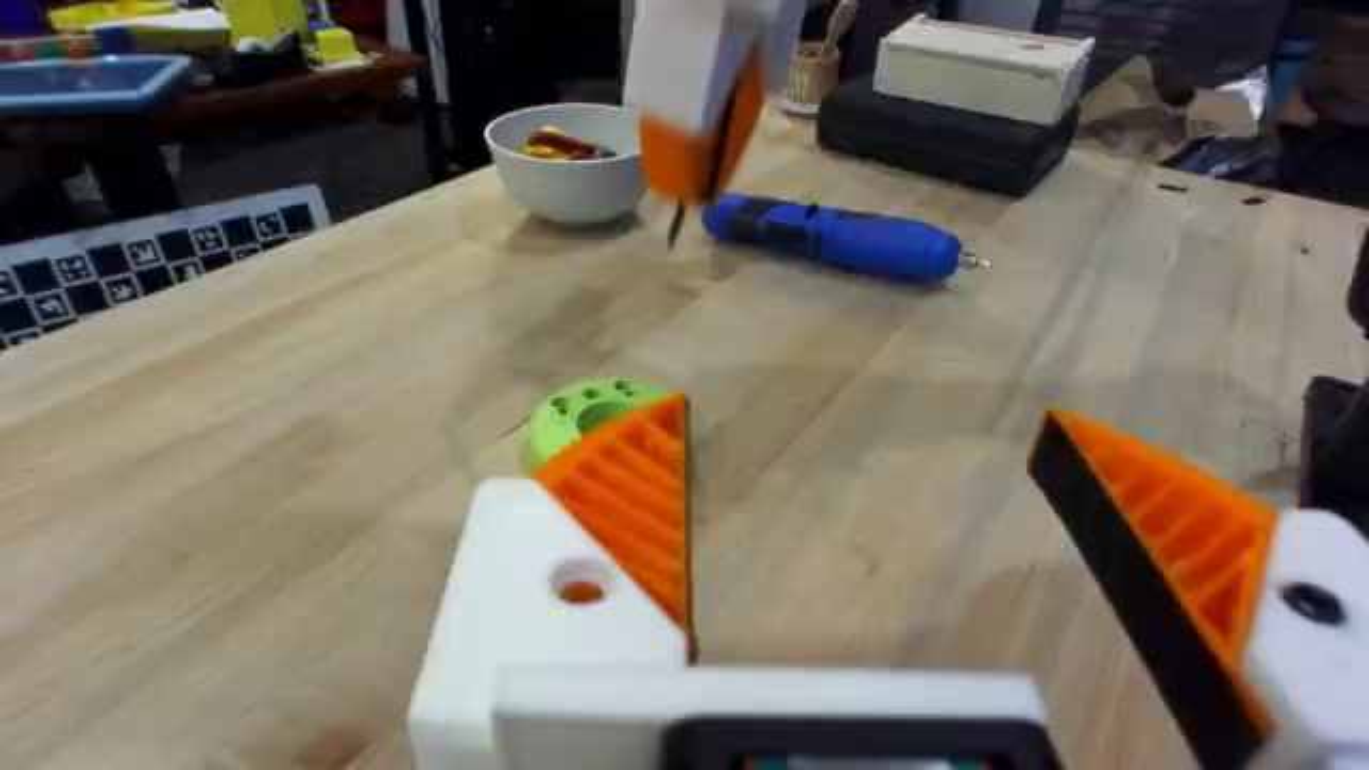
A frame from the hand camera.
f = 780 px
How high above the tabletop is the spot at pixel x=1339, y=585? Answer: Its height is 7.9 inches.
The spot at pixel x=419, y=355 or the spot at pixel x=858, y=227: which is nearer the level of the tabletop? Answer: It's the spot at pixel x=419, y=355.
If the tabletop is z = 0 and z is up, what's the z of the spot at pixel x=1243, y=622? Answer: It's 7.8 inches up.
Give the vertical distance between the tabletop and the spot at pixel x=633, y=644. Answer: Its height is 8.1 inches.
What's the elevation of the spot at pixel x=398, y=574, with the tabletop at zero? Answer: It's 0.0 inches up.
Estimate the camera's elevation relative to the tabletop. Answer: It's 11.4 inches up.
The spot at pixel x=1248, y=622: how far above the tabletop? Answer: It's 7.8 inches up.
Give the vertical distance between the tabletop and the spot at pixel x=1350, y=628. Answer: It's 7.7 inches up.
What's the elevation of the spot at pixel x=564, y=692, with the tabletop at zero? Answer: It's 8.4 inches up.
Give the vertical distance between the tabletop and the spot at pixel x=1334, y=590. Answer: Its height is 7.9 inches.
